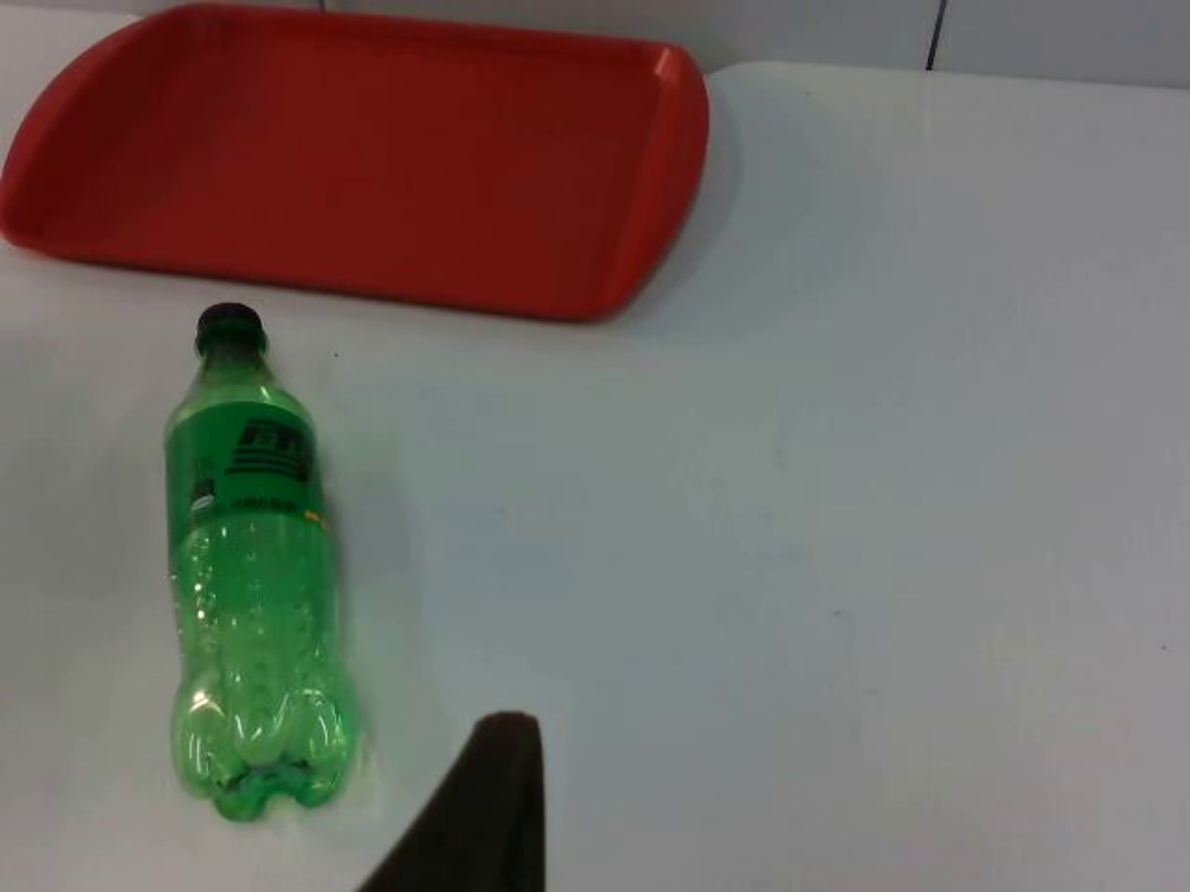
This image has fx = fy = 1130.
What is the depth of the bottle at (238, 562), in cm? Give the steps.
Physical span ≈ 5.9 cm
Opposite edges: (170, 564), (333, 560)
Span in the image = √((333 − 170)² + (564 − 560)²) = 163 px
Depth = focal length × physical span ÷ span in the image = 1130 × 5.9 ÷ 163 = 40.9 cm
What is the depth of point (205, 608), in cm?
41.0
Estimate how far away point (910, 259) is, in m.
0.605
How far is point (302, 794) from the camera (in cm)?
40.1
